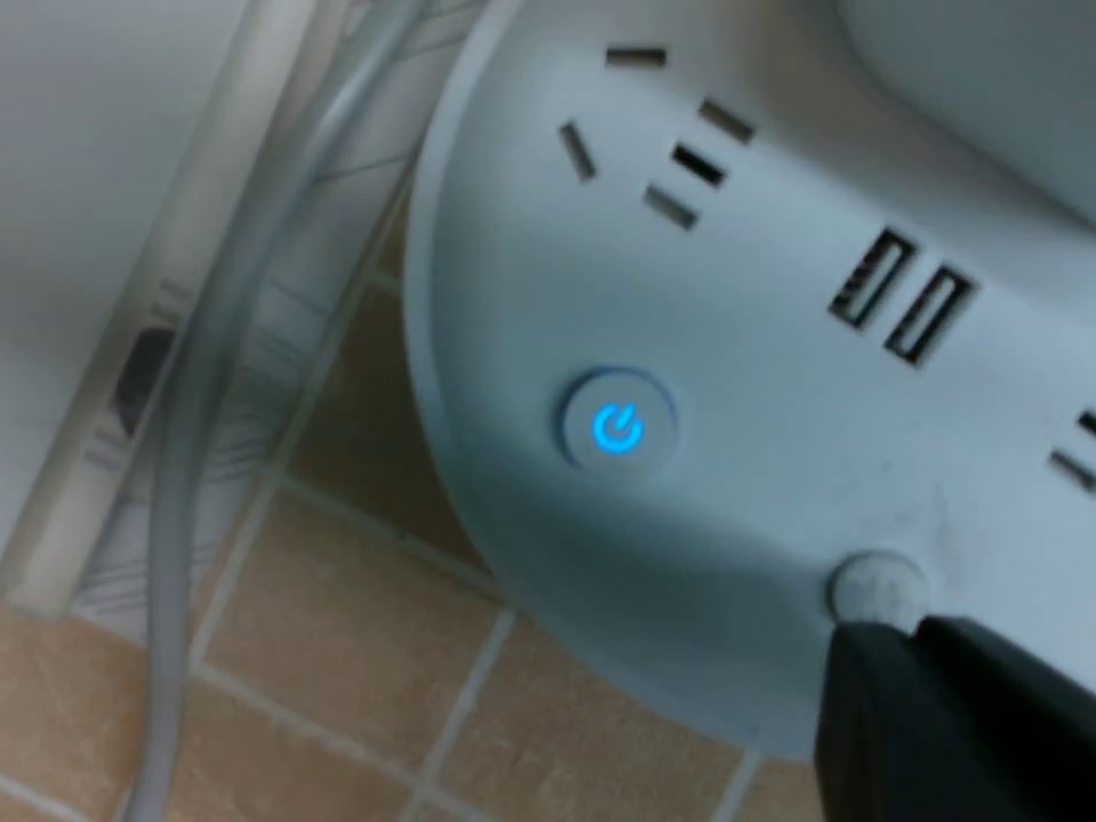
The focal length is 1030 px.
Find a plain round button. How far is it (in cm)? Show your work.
Position in the image: (876, 588)
Opposite edges: (830, 582), (930, 597)
Apparent size = √((930 - 830)² + (597 - 582)²) = 101 px
Actual size ≈ 1.4 cm
Depth = focal length · actual size / apparent size = 1030 · 1.4 / 101 = 14.3 cm
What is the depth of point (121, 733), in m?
0.19
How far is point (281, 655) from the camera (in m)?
0.19
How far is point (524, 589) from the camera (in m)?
0.15
